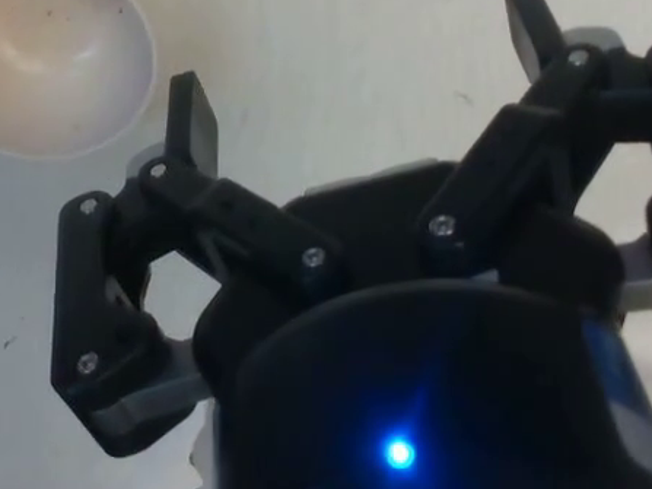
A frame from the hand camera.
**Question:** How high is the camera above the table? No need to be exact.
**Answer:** 44 cm

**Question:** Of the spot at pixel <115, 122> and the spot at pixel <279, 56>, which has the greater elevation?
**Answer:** the spot at pixel <115, 122>

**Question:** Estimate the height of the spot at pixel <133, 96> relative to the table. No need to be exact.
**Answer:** 5 cm

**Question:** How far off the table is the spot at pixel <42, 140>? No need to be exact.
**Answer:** 5 cm

